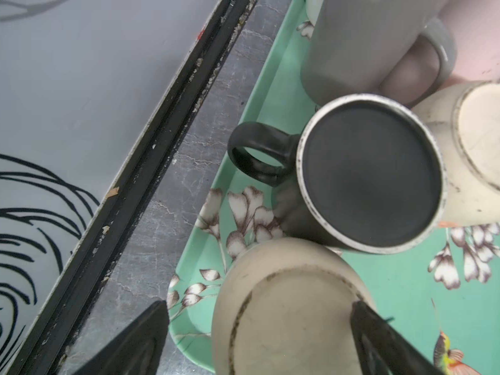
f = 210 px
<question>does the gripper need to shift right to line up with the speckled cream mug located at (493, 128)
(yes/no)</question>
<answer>Yes</answer>
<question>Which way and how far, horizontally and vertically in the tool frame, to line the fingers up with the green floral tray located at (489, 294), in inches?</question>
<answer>Right by 8.5 inches and down by 3.2 inches</answer>
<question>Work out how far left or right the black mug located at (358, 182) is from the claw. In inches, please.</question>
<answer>Right by 2.0 inches</answer>
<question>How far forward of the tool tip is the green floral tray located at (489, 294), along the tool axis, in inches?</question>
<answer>2.8 inches</answer>
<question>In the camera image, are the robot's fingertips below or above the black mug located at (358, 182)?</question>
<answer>Below</answer>
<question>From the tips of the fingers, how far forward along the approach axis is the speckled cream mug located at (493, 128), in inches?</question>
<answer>2.3 inches</answer>
